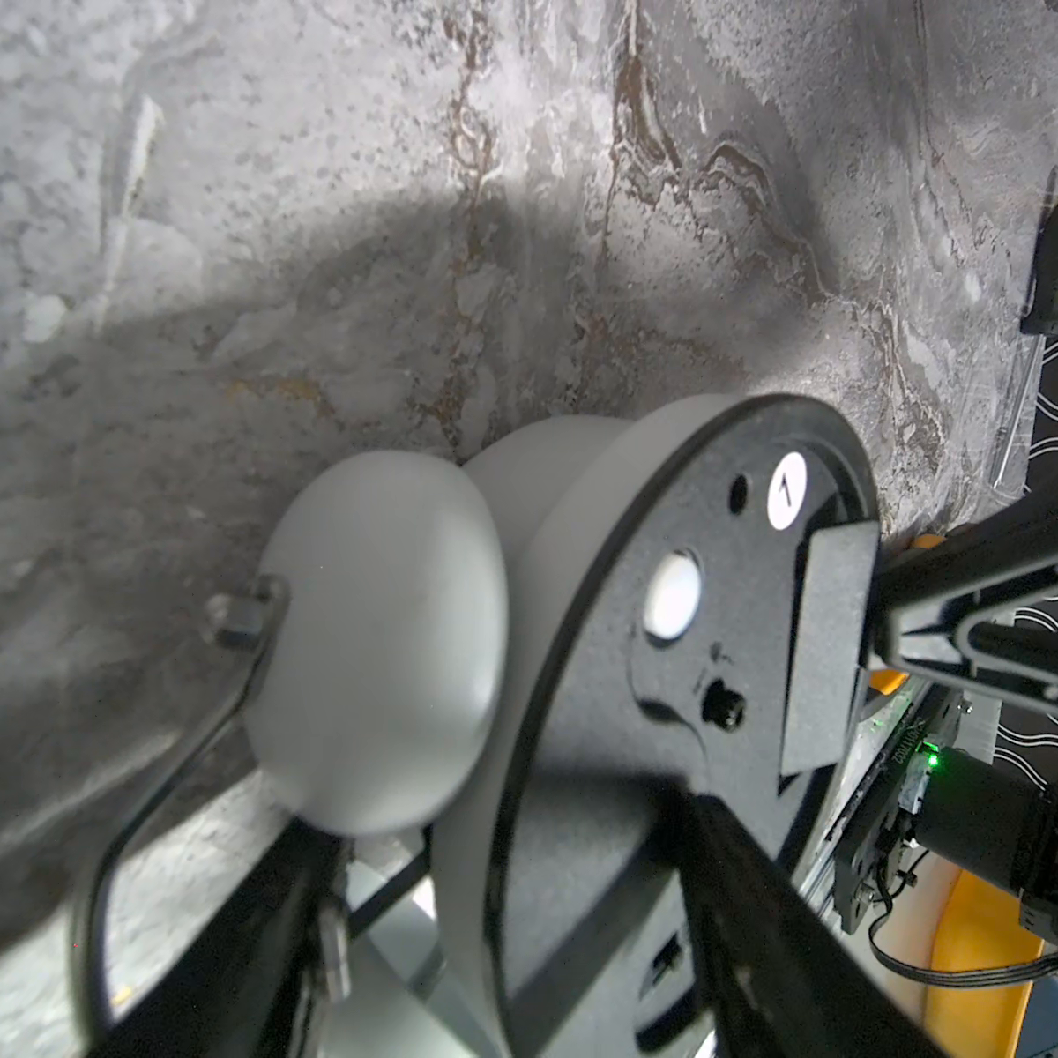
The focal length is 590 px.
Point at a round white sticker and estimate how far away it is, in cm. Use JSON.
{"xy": [785, 497], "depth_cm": 9.7}
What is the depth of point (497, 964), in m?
0.07
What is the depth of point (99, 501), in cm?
8.0
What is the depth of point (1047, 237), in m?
0.38
